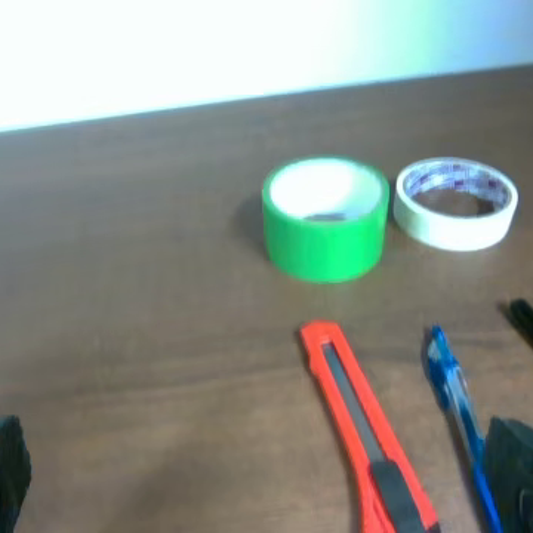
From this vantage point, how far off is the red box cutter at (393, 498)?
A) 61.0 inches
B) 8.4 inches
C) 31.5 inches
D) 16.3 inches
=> B
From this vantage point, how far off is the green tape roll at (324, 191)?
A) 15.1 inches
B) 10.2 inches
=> A
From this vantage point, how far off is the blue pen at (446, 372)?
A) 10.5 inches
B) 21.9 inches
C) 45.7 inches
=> A
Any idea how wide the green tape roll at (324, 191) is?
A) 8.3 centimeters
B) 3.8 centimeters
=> A
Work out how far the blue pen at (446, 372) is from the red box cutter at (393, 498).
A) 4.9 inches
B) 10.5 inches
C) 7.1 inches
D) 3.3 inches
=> D
